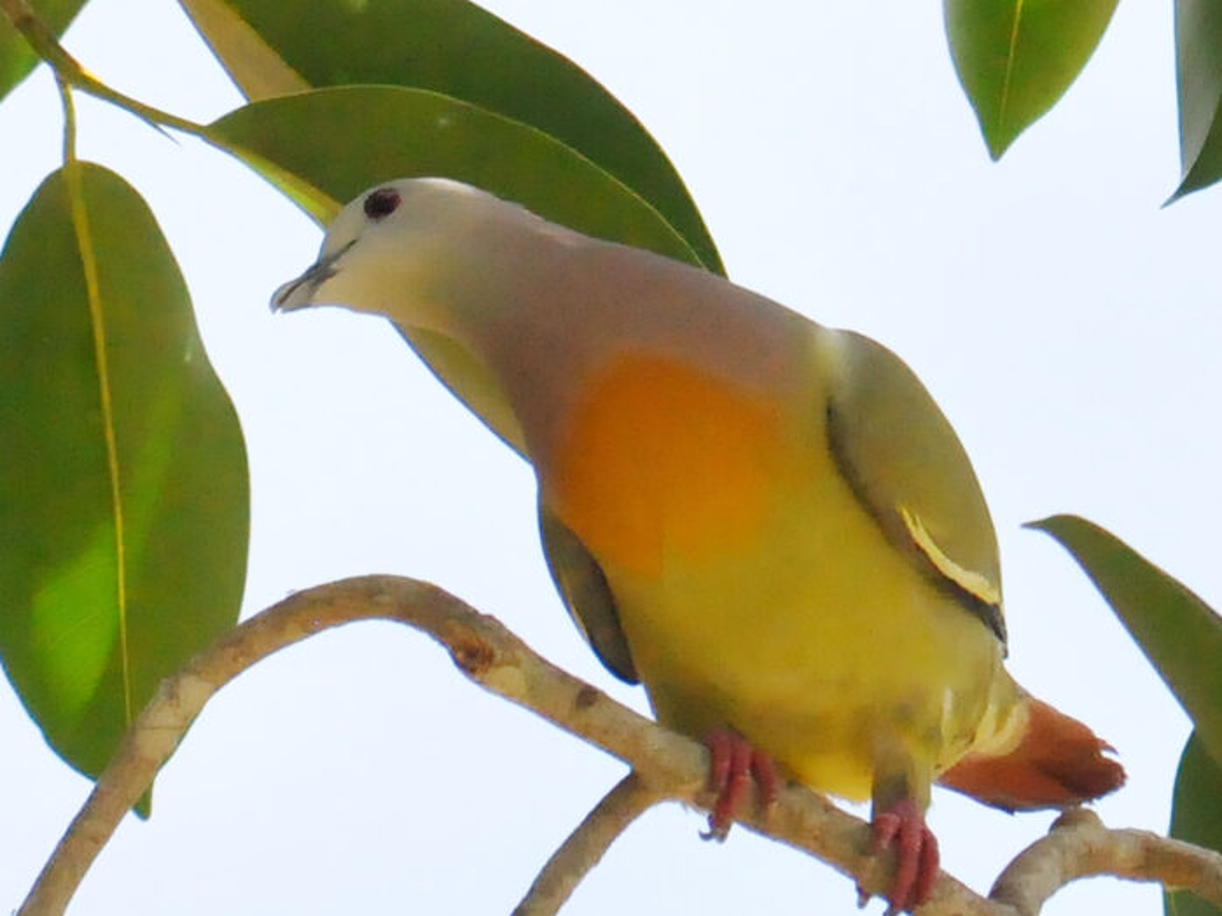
1. Is the green leaf seen at column 95, row 465 out past 2 metres from the camera?
No.
2. Report the depth value at point column 439, row 294. Measure in meters.
0.755 metres or so.
3. Tell me the distance from the camera to point column 493, row 48. Measure in meters.
Estimated at 0.726 metres.
4. does point column 792, row 362 exceed 1 metre in distance from the camera
No.
5. Roughly how far is point column 527, row 373 from the green leaf seen at column 95, row 465 in the actual scene (meters)?
0.104 metres
6. Give the depth of point column 527, row 373 relative to the camera. Measure in meters.
The depth is 0.735 metres.
7. Tell me how far it is between point column 439, row 294 and point column 792, row 362. Measure in meters.
Around 0.088 metres, point to point.
